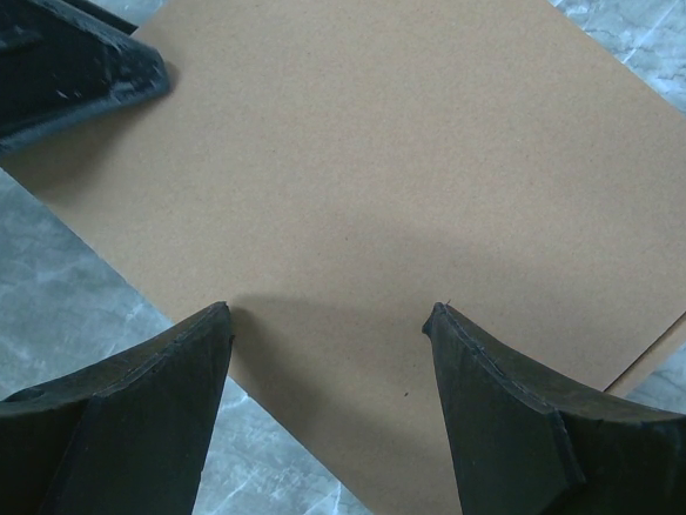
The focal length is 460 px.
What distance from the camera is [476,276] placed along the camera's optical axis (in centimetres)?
14.9

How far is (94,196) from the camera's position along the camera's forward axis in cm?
16.1

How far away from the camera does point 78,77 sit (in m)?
0.133

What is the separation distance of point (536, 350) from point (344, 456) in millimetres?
70

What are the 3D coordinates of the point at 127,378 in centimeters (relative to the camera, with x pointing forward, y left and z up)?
(8.6, 4.0, -2.3)

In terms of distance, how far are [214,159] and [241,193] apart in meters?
0.015

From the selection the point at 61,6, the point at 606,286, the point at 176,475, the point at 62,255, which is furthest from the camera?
the point at 62,255

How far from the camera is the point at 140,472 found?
0.086 meters

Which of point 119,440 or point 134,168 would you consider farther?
point 134,168

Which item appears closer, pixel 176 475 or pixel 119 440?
pixel 119 440

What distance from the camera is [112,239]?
0.160 m

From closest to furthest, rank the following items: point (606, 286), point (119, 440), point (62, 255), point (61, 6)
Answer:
1. point (119, 440)
2. point (61, 6)
3. point (606, 286)
4. point (62, 255)

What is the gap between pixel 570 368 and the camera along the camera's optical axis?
5.69 inches

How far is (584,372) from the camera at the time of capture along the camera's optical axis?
0.473ft

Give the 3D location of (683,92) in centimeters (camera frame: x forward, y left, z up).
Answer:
(17.3, -12.9, 6.3)

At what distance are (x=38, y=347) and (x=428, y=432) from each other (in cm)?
19.2

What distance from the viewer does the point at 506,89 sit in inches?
5.92

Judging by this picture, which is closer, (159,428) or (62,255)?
(159,428)

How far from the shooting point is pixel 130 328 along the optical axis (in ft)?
0.704

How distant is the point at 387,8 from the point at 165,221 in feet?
0.344

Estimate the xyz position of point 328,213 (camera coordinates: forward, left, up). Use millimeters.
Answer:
(154, 5, 15)

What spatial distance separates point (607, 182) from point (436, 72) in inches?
2.58

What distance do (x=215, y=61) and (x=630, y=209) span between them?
146mm
